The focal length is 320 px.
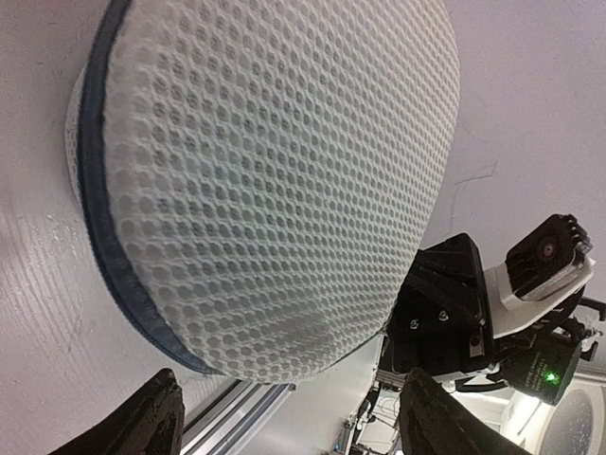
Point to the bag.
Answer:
(275, 209)

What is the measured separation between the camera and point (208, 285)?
65 mm

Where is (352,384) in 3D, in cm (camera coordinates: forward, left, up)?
(72.3, -14.1, -39.8)

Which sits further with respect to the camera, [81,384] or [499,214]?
[499,214]

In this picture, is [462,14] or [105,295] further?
[462,14]

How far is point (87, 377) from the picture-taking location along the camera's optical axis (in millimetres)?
154

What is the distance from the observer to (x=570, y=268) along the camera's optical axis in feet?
0.421

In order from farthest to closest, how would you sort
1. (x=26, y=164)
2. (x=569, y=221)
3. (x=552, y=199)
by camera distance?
(x=552, y=199) > (x=569, y=221) > (x=26, y=164)

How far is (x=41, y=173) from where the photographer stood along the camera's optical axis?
0.394 ft

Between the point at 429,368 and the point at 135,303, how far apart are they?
7.58 inches

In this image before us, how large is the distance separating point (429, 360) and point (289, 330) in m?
0.150

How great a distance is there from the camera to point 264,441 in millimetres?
372

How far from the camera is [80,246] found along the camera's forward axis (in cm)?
14.6

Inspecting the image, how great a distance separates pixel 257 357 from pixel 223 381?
23.9cm

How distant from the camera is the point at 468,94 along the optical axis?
0.552 meters

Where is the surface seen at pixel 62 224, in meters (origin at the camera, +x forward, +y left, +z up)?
(0.135, 0.118, -0.001)

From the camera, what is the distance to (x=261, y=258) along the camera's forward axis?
0.238 feet

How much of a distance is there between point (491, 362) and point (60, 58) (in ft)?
0.970
